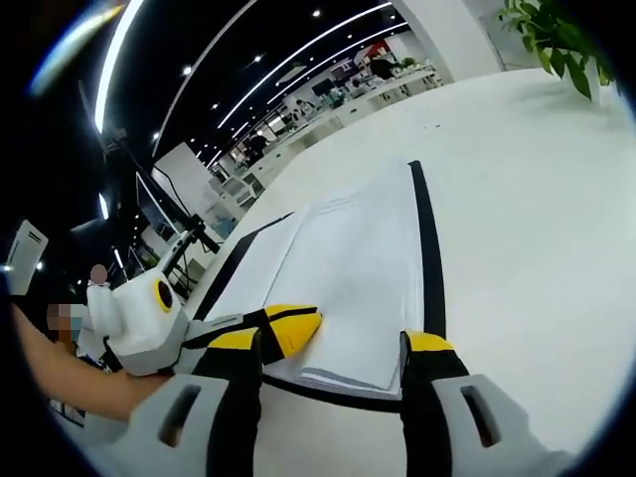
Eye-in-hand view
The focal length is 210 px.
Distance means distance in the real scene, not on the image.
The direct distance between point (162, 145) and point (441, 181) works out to 203.2 in.
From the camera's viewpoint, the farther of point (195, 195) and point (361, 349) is point (195, 195).
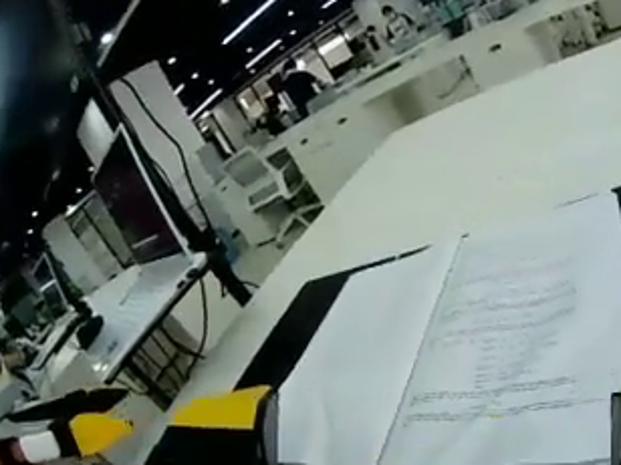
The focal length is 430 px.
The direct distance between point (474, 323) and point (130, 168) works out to 22.5 in.
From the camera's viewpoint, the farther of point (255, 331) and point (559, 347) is point (255, 331).
